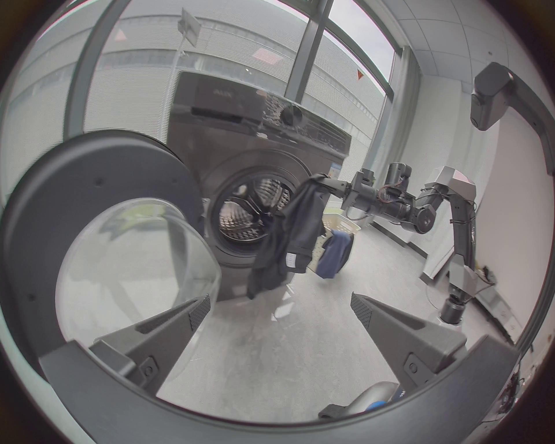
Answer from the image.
Q1. how far away is the laundry basket seen at [338, 222] from the camera in this shot
A1. It's 119.9 cm away.

Q2. distance from point [380, 205] to the blue garment seen at [334, 255]?
A2. 62.6 cm

Q3. So which is further, point [252, 317] or the blue garment seen at [334, 255]?
A3. The blue garment seen at [334, 255].

Q4. Depth reading at point [352, 336]?
A4. Depth: 62.1 cm.

Q5. Checking: how far is point [366, 291] from my camera right now?
A5. Close to 95.7 cm.

